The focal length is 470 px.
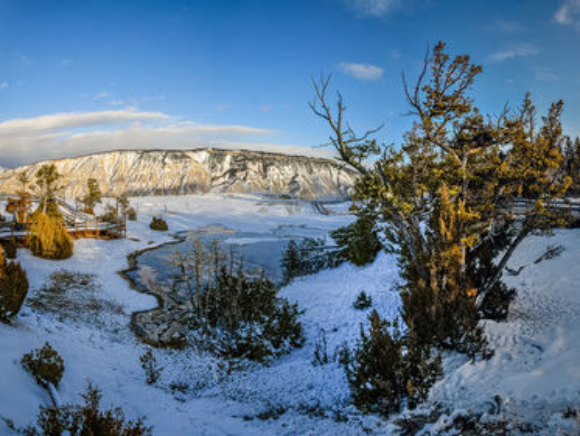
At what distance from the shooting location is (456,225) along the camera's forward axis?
10.3m

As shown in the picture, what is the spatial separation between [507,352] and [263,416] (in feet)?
16.4

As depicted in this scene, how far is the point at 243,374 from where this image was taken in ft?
39.1

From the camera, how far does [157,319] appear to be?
16.3 meters

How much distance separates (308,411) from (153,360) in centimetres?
450

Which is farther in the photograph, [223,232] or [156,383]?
[223,232]

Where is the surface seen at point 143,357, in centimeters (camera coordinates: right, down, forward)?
(-378, 361, 1177)

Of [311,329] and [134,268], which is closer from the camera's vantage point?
[311,329]

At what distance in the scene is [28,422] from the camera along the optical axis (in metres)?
7.01

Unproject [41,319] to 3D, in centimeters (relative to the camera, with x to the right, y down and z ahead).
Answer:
(-750, 310, 1323)

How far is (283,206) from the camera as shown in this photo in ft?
256

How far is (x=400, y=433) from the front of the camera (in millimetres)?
7953

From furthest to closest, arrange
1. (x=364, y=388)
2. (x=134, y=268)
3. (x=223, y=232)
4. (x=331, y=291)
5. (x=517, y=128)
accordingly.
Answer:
(x=223, y=232) > (x=134, y=268) > (x=331, y=291) > (x=517, y=128) > (x=364, y=388)

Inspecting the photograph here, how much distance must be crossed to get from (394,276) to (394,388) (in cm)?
1204

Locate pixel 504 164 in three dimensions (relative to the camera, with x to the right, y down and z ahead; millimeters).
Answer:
(4692, -1204, 11776)

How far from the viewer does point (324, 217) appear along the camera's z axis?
2782 inches

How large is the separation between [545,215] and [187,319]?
10.8 metres

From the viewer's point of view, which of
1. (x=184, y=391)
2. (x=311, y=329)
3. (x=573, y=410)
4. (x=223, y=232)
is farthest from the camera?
(x=223, y=232)

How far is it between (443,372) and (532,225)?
14.8ft

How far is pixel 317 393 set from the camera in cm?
1035

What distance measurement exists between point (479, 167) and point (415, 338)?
186 inches

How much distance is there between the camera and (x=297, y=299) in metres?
19.5

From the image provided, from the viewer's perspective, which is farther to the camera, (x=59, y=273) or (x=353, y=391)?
(x=59, y=273)
